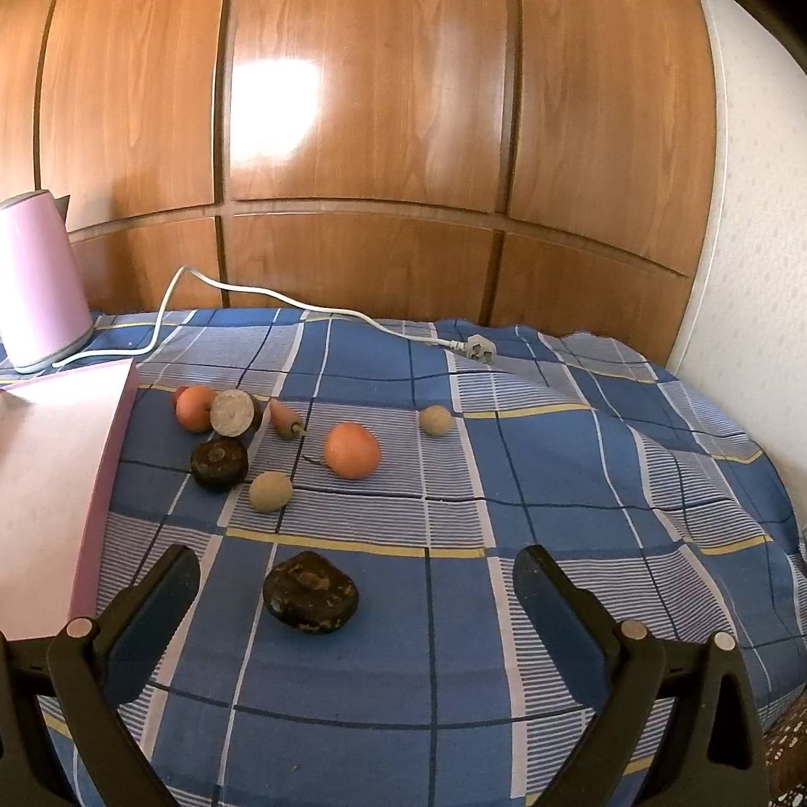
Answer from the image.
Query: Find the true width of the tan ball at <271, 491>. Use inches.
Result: Approximately 1.1 in.
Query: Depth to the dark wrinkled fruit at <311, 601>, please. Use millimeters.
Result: Roughly 168 mm.
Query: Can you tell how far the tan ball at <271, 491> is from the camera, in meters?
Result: That's 0.238 m.
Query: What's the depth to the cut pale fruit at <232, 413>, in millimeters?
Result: The camera is 268 mm from the cut pale fruit at <232, 413>.
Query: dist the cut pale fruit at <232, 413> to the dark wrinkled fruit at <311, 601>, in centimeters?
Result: 15.3 cm
